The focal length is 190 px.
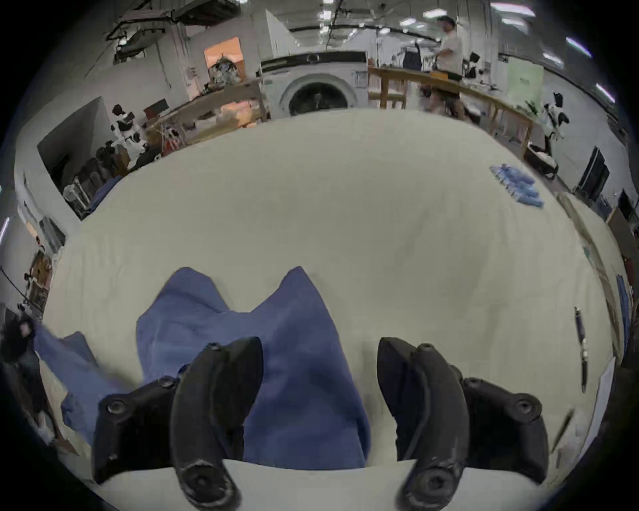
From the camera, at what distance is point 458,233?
19.1 centimetres

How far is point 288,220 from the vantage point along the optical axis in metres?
0.23

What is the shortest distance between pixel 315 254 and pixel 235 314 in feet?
0.35

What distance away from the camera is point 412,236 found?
0.637 feet

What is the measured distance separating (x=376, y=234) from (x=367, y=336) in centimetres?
11.0

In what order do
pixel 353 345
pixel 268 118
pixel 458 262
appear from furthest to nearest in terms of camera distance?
1. pixel 268 118
2. pixel 458 262
3. pixel 353 345

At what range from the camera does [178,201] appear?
11.93 inches

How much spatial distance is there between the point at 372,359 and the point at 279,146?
1.391 ft

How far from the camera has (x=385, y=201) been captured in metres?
0.23

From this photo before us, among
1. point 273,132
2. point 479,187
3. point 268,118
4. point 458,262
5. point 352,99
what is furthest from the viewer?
point 268,118

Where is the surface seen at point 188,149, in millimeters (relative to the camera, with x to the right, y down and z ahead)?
(-507, -412, 542)

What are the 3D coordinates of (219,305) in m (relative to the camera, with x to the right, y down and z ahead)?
(-0.117, 0.059, 0.197)

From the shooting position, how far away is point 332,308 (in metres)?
0.16

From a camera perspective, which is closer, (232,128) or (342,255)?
(342,255)

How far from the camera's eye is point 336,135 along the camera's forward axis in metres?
0.38

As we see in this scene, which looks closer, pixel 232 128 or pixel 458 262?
pixel 458 262

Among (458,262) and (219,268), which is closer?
(458,262)

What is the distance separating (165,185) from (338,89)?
3.405 ft

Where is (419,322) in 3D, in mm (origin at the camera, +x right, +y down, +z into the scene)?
(87, 58, 142)

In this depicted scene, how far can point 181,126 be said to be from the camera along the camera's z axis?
1077mm

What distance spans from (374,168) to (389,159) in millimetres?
50

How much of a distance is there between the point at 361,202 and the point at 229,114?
183.7 centimetres

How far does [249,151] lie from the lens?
0.38m
